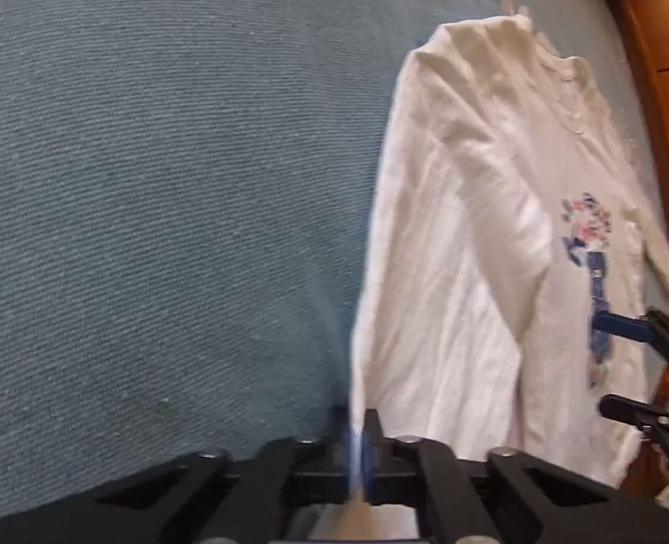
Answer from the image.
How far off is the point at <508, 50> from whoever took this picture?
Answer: approx. 26.6 centimeters
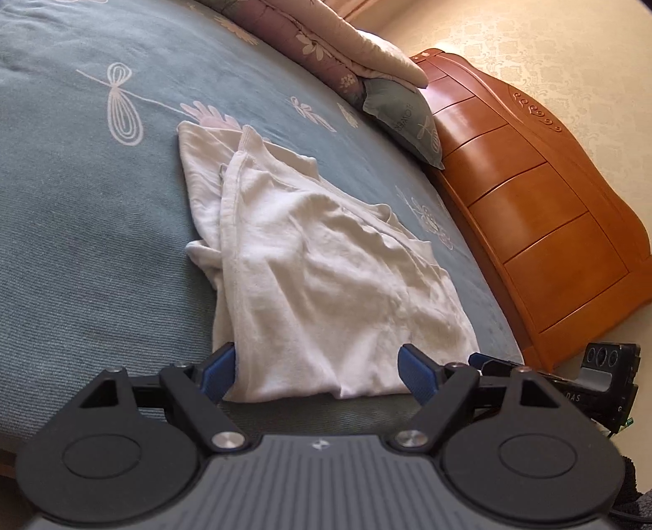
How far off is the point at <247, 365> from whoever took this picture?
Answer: approx. 14.6 centimeters
